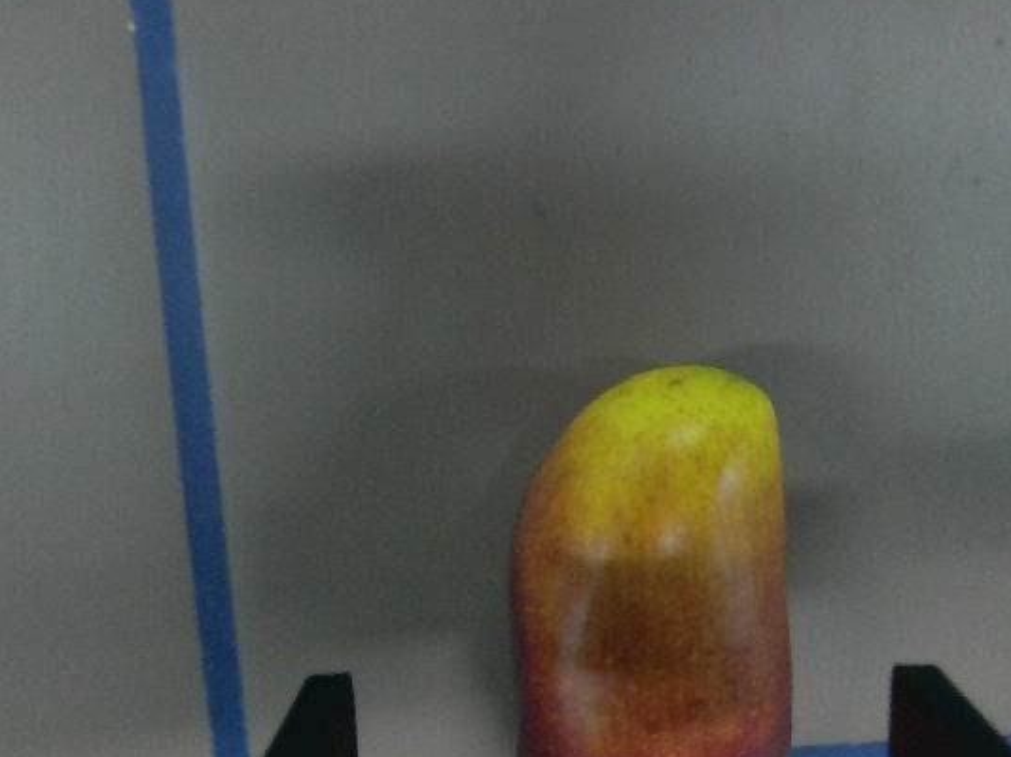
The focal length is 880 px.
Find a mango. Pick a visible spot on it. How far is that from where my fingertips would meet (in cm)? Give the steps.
Where the fingertips would meet: pixel (616, 689), depth: about 16.0 cm
Mango: pixel (650, 593), depth: about 17.6 cm
Ahead = object depth - fingertip depth = 17.6 - 16.0 = 1.6 cm
Right of the fingertips: about 0.8 cm
Down from the fingertips: about -1.3 cm
Straight-line distance = sqrt(ahead^2 + right^2 + down^2) = sqrt(1.6^2 + 0.8^2 + (-1.3)^2) = 2.2 cm
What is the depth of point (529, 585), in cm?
18.8
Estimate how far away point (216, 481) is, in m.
0.225
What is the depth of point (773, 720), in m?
0.187
